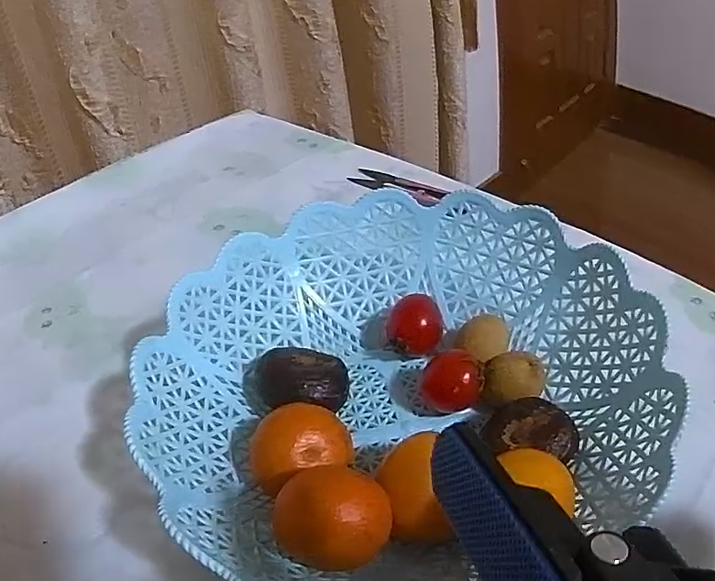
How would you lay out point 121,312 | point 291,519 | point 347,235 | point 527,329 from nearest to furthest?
point 291,519 < point 527,329 < point 347,235 < point 121,312

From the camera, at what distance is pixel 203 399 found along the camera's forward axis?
229mm

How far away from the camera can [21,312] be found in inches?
12.68

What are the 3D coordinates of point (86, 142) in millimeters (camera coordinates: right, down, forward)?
(-317, -179, 601)

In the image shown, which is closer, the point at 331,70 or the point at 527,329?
the point at 527,329

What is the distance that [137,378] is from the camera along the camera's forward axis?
200 mm

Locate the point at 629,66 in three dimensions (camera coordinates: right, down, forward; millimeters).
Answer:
(1216, -900, 2077)

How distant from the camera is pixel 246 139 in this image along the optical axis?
1.615ft

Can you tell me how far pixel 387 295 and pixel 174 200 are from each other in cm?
21.1

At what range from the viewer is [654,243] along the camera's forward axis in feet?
5.294

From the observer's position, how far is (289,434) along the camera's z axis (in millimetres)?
201

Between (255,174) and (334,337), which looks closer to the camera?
(334,337)

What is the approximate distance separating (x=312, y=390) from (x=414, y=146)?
82.3cm

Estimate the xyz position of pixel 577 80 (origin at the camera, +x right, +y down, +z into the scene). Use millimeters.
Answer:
(835, -726, 1842)

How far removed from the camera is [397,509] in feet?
0.605

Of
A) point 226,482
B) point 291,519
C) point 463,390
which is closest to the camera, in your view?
point 291,519

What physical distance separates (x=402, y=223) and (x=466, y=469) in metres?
0.202

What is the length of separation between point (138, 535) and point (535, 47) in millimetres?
1698

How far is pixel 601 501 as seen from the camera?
177mm

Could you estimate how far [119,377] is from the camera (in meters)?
0.277

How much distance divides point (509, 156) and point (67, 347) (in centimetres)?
154.7

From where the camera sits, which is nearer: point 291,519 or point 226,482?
point 291,519

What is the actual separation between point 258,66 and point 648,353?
701 mm
